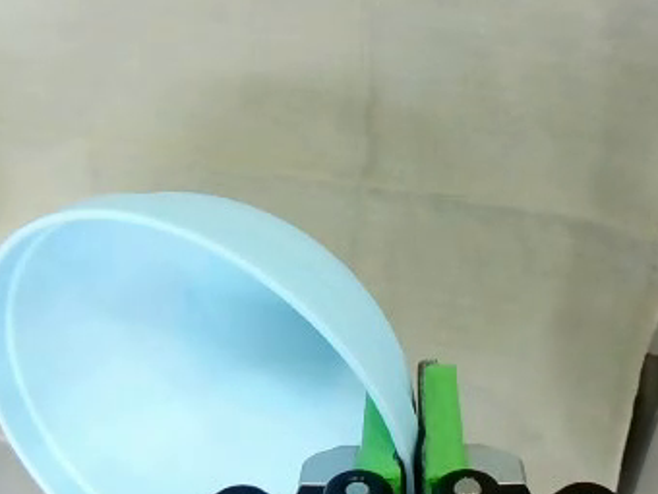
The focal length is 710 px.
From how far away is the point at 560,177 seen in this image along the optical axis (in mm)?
205

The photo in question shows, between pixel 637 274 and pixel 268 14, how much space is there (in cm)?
14.6

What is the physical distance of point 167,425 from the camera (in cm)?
18.8

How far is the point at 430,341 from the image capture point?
0.802ft

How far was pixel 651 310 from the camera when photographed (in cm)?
20.9

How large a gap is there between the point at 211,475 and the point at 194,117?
0.127 meters

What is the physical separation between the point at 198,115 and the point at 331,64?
5.6cm

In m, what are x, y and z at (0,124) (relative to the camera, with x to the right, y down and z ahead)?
(-0.149, -0.053, 0.293)

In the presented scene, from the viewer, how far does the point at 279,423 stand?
18.1 centimetres

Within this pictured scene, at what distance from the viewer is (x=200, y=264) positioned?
171 millimetres

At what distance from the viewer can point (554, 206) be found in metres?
0.209

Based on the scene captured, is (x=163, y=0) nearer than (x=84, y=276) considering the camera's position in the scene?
No

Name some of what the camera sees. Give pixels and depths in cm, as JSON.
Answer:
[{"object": "beige mat", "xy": [628, 121], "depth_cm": 19.1}, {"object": "bowl", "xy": [165, 374], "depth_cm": 18.6}]

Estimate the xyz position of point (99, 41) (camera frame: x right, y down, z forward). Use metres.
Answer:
(-0.089, -0.078, 0.255)

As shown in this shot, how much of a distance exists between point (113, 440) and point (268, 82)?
125 mm

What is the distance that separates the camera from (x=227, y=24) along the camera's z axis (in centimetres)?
23.1

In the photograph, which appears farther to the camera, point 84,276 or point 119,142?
point 119,142
